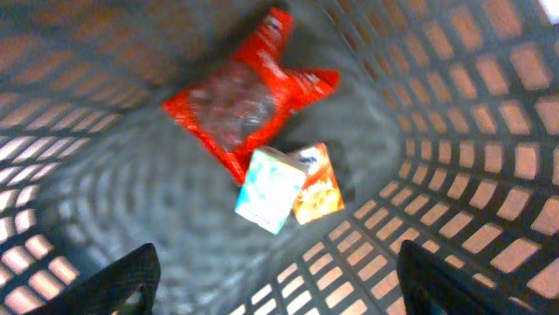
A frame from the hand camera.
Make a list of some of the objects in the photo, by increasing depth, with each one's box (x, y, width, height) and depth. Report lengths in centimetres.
1. red plastic wrapper: [163, 9, 177, 176], 25.1 cm
2. plastic basket: [0, 0, 559, 315], 25.2 cm
3. white small box: [236, 147, 71, 87], 26.4 cm
4. orange small packet: [291, 143, 54, 82], 28.9 cm

